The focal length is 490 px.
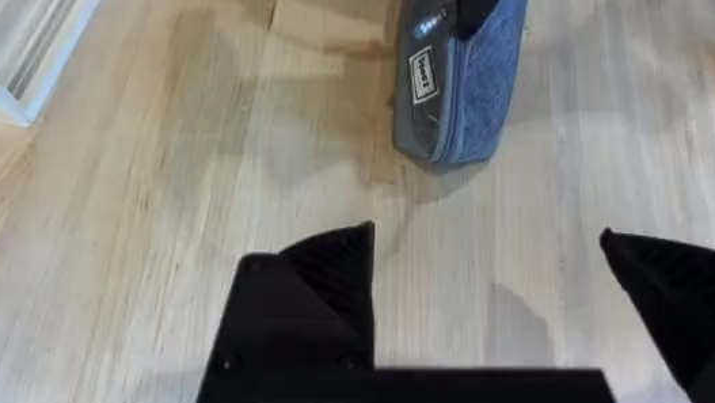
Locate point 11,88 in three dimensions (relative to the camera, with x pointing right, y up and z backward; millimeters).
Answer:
(-232, 76, -341)

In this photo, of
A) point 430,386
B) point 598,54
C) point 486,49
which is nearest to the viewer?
point 430,386

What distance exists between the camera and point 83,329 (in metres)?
0.31

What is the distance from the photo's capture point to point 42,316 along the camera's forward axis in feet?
1.01

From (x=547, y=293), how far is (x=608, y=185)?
0.10 meters

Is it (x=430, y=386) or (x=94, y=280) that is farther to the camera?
(x=94, y=280)

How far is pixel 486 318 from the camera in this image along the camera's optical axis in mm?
320

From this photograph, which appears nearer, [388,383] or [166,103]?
[388,383]

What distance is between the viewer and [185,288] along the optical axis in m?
0.32

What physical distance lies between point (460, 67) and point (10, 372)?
317 mm

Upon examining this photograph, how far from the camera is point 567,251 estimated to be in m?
0.34

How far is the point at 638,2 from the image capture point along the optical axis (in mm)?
402

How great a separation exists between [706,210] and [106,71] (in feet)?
1.46

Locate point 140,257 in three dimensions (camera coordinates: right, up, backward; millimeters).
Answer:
(-137, -35, -320)

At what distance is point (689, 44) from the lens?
1.288ft

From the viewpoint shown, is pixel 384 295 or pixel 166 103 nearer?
pixel 384 295

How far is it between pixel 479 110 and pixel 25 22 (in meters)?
0.32

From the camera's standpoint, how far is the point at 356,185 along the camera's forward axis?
34.1 cm

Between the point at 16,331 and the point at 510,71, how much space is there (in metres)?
0.34

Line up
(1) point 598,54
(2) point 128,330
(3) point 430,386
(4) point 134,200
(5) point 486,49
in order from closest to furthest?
(3) point 430,386, (5) point 486,49, (2) point 128,330, (4) point 134,200, (1) point 598,54

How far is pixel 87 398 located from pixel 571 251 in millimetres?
318

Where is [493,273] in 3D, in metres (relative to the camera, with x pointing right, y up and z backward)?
(0.091, -0.048, -0.329)

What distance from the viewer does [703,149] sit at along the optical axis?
14.36 inches
